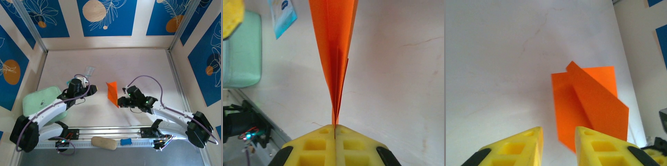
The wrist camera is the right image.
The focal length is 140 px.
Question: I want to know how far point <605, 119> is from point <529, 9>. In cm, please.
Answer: 25.1 cm.

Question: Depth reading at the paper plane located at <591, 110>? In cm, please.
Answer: 18.4 cm.

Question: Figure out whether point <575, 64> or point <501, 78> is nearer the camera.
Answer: Point <575, 64>.

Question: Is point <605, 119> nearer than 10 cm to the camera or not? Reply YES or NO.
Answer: NO.

